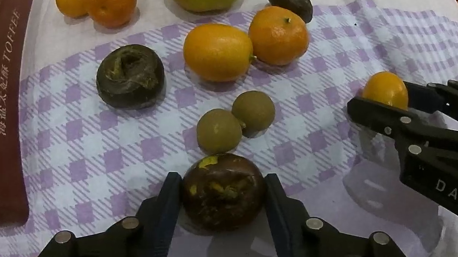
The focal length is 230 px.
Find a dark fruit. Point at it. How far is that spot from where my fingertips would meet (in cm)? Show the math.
Where the fingertips would meet: pixel (220, 178), depth ≈ 13.1 cm
Dark fruit: pixel (223, 189), depth ≈ 10.3 cm
Ahead = object depth - fingertip depth = 10.3 - 13.1 = -2.8 cm
Right of the fingertips ≈ 0.2 cm
Down from the fingertips ≈ -0.2 cm
Total distance = √(ahead² + right² + down²) = √((-2.8)² + 0.2² + (-0.2)²) = 2.8 cm
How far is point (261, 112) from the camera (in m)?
0.121
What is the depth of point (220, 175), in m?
0.106
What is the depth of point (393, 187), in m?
0.134
